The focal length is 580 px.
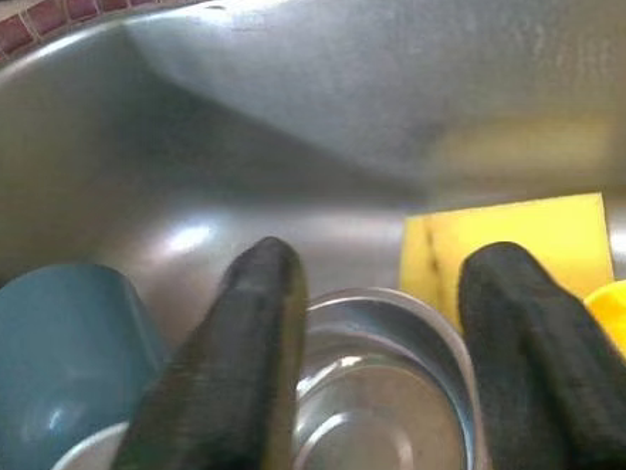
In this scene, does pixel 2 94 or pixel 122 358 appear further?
pixel 2 94

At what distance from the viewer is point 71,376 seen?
22.7cm

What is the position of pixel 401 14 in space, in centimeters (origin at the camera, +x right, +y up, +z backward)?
(3.2, 8.0, -20.4)

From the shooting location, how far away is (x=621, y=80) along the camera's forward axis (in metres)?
0.194

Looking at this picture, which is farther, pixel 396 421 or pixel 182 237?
pixel 182 237

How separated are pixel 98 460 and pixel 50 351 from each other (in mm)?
49

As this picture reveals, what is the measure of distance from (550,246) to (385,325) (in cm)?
7.9

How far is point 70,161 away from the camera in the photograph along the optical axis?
0.294 metres

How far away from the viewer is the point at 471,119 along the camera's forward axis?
0.758ft

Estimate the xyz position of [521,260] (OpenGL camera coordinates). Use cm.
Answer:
(3.3, -0.4, -8.8)

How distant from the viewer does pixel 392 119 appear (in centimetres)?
24.6

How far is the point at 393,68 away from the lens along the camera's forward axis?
0.225 metres

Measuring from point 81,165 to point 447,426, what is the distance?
21.7cm

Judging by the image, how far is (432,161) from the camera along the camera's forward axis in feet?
0.842

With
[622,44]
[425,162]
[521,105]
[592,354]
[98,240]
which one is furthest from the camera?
[98,240]

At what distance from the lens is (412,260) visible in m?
0.261

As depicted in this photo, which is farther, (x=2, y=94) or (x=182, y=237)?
(x=182, y=237)

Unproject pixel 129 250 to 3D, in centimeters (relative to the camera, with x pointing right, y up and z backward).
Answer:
(-10.1, -0.8, -32.2)

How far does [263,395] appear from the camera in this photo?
0.061 metres

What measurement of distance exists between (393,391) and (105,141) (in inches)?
7.37

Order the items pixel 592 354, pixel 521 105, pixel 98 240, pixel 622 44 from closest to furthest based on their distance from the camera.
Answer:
pixel 592 354, pixel 622 44, pixel 521 105, pixel 98 240

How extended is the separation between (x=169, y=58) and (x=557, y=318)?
0.769 feet

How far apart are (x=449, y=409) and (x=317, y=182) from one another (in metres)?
0.127
